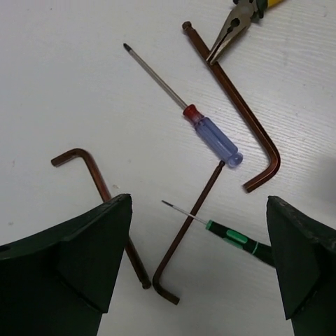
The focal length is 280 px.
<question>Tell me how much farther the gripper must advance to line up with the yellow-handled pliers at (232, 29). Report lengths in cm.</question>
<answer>19.2 cm.</answer>
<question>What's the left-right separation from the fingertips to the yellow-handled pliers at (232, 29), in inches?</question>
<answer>Right by 1.1 in.</answer>
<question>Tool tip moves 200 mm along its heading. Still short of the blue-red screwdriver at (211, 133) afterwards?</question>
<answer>No.</answer>
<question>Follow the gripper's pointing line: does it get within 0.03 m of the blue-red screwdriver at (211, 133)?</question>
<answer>No.</answer>
